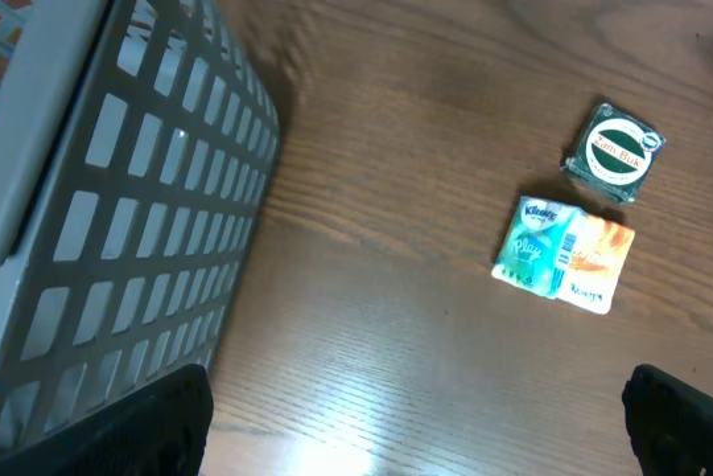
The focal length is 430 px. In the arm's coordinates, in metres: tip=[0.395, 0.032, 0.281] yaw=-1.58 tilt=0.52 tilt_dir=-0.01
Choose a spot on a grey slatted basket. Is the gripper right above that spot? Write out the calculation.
Grey slatted basket: at (107, 198)
Going straight down, the gripper lands at: (413, 298)
Gap right in the image: about -0.119 m
Gap up in the image: about 0.053 m
Image right, in the arm's axes = (cos(yaw), sin(yaw)) = (cos(-1.58), sin(-1.58)) = (-0.009, -1.000)
Image up, in the arm's axes = (-sin(yaw), cos(yaw)) = (1.000, -0.009)
Move = gap right * image right + gap up * image up = -0.119 * (-0.009, -1.000) + 0.053 * (1.000, -0.009) = (0.054, 0.119) m
Goal = tip + move = (0.395, 0.032) + (0.054, 0.119) = (0.449, 0.151) m
Distance to move = sqrt(0.054^2 + 0.119^2) = 0.131 m
Lined up (within 0.02 m)? 0.131 >= 0.02, so no
